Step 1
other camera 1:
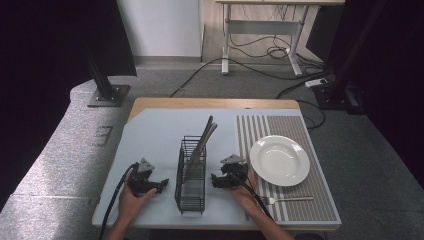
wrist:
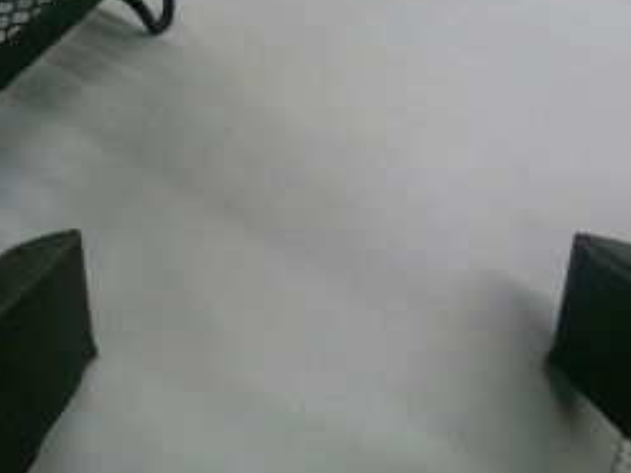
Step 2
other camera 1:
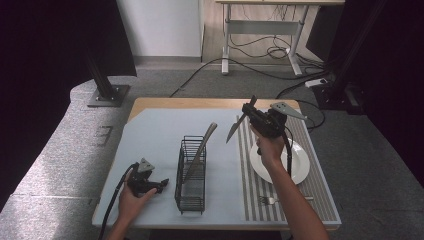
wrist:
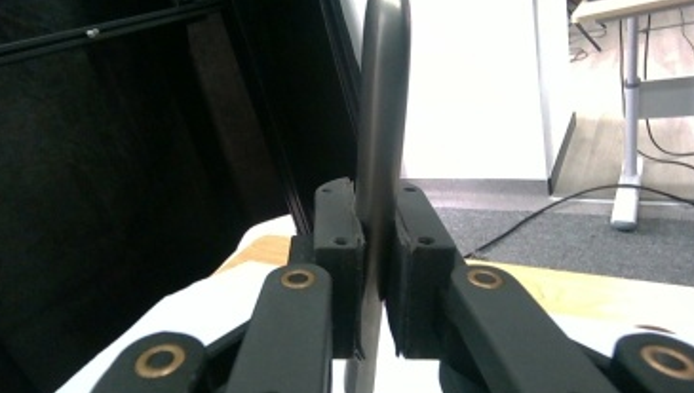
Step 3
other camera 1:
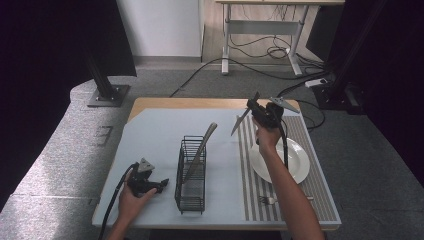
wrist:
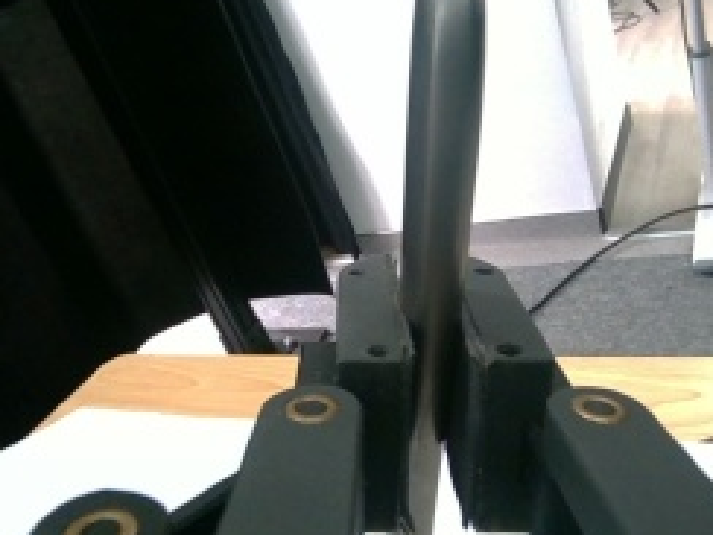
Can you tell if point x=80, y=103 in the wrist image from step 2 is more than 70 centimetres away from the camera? yep
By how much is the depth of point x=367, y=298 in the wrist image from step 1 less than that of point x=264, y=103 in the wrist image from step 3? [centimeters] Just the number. 125.0
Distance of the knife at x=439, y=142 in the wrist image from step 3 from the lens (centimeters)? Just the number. 7.8
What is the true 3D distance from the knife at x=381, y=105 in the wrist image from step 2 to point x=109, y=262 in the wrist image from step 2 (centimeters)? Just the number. 134.7
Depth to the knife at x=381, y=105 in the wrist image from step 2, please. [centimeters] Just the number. 7.9
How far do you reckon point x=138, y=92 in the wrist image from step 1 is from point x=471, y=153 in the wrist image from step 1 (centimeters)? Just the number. 7.7
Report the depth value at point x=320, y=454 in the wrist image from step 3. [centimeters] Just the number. 6.4
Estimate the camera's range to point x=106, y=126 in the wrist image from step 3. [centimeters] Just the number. 145.2
